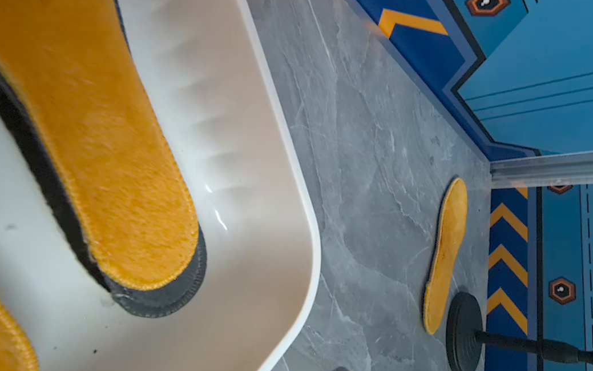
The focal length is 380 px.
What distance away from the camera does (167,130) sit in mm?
247

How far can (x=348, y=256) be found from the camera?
37.8 centimetres

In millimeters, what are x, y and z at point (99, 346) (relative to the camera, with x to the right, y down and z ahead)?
(-104, 80, 211)

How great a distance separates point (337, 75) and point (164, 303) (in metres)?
0.262

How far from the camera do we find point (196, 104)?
9.69 inches

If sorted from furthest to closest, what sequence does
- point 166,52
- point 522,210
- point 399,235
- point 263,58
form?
point 522,210
point 399,235
point 166,52
point 263,58

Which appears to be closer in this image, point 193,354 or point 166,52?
point 193,354

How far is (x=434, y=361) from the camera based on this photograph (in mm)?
502

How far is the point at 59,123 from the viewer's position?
0.578 ft

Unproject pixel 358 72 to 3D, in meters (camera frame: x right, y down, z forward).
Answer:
(0.068, -0.114, 0.411)

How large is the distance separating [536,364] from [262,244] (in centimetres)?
66.6

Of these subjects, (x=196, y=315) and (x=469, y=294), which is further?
(x=469, y=294)

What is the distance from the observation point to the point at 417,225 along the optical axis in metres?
0.491

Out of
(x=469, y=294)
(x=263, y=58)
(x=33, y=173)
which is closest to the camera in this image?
(x=33, y=173)

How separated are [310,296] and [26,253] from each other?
144mm

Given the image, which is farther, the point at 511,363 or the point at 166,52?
the point at 511,363

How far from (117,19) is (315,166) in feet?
0.639

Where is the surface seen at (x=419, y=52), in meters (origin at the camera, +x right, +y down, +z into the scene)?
(0.169, -0.171, 0.515)

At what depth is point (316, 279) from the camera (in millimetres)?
234

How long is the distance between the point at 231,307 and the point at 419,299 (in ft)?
1.050

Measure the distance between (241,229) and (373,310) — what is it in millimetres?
210

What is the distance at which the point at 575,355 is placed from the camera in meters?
0.460

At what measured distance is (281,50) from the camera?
0.328 meters
